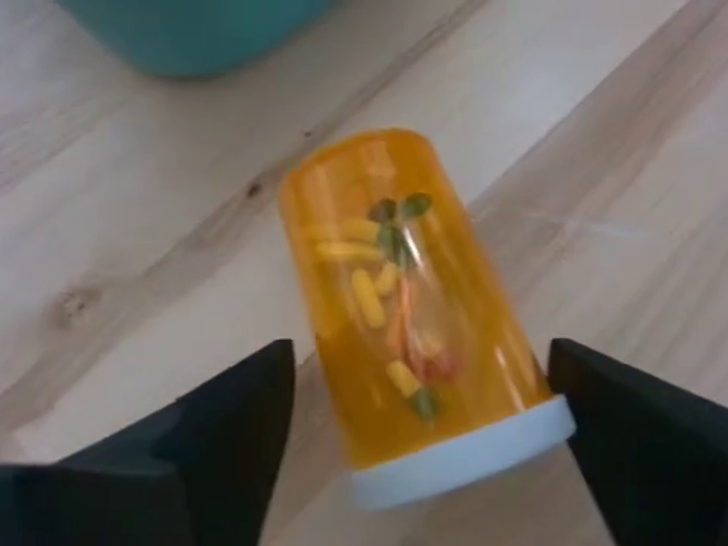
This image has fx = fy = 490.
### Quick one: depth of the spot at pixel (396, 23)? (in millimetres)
148

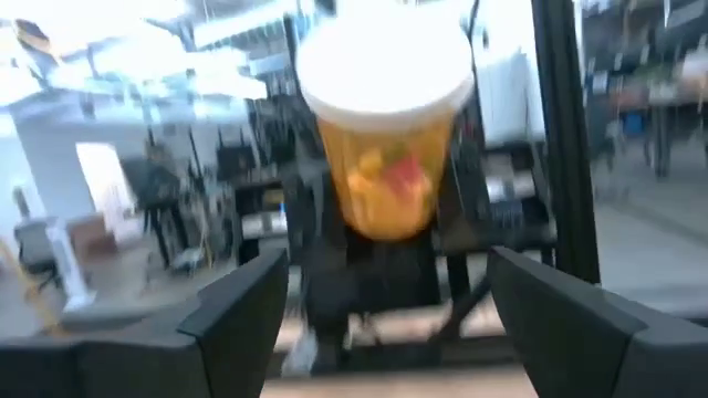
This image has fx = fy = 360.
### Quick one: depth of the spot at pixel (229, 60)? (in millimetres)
4306

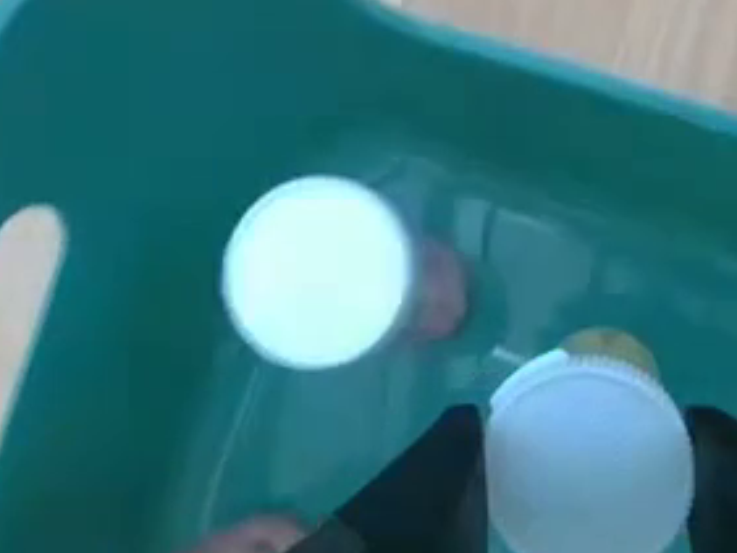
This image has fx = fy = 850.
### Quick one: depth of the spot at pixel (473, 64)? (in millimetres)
130

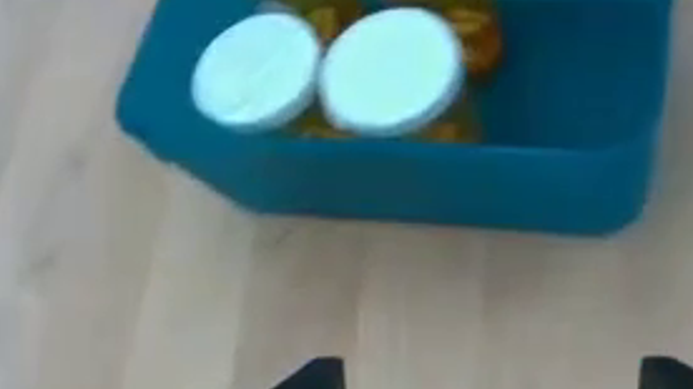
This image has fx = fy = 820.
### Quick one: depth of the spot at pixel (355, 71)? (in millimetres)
259

